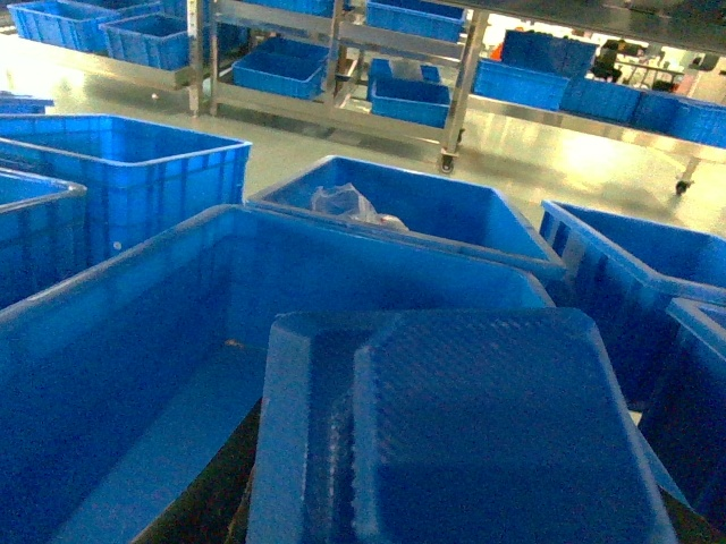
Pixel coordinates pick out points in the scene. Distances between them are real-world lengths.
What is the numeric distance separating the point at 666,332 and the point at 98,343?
49.8 centimetres

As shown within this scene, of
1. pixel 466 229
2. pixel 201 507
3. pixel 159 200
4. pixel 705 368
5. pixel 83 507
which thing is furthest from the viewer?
pixel 466 229

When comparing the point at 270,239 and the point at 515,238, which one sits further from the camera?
the point at 515,238

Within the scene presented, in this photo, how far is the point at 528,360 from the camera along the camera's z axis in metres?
0.067

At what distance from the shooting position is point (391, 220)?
810mm

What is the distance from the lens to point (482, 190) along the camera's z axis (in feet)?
2.896

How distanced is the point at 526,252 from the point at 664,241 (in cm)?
48.0

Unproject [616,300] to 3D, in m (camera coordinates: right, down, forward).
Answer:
(0.290, 0.021, 0.550)

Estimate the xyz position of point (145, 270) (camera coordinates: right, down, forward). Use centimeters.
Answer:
(-15.9, -0.9, 31.9)

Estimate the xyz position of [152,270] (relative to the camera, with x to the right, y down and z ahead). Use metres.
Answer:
(-0.158, -0.009, 0.328)

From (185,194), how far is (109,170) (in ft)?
0.509

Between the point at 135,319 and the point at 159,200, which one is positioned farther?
the point at 159,200

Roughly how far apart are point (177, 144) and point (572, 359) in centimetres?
99.9

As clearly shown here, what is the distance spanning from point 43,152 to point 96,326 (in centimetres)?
39.6

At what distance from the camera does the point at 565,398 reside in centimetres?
6.4

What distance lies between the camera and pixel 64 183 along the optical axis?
0.444 meters

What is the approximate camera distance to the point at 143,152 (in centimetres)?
93.1

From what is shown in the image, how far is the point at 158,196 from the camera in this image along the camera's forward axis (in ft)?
2.022

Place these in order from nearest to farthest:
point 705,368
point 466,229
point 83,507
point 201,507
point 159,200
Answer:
point 201,507
point 83,507
point 705,368
point 159,200
point 466,229

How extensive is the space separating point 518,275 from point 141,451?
36.1 cm

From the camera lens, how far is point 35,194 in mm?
445

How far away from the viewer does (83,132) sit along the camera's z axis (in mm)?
864

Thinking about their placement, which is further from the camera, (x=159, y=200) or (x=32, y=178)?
(x=159, y=200)
